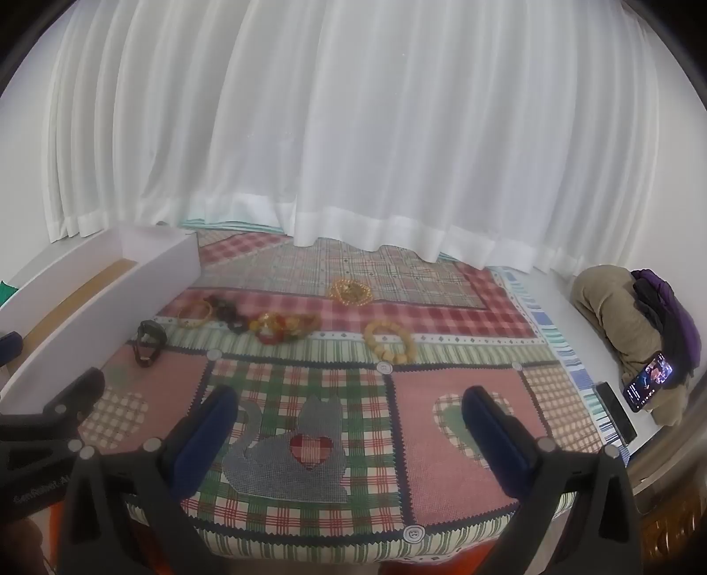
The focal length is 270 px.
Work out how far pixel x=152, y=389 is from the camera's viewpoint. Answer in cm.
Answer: 27.4 centimetres
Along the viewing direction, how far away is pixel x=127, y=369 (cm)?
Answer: 28.5 centimetres
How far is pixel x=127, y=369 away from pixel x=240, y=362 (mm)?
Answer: 180 millimetres
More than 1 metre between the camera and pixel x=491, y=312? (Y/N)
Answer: N
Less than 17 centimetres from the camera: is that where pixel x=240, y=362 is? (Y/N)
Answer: N
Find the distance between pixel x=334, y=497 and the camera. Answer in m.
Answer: 0.218 metres
